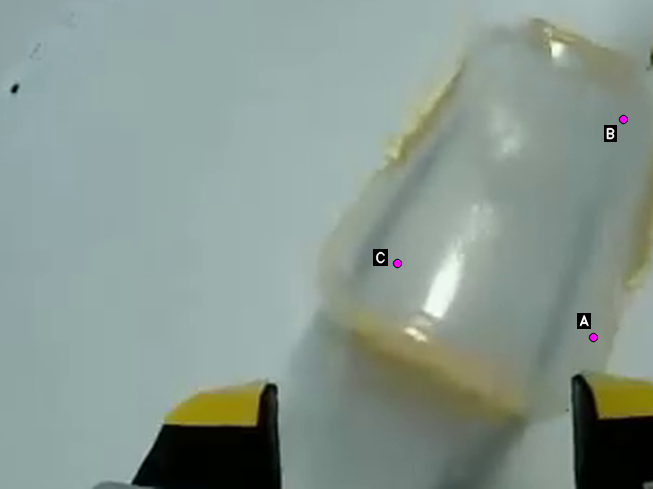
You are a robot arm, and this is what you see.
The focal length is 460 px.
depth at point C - 9 in
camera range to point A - 8 in
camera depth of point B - 10 in
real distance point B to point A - 6 in
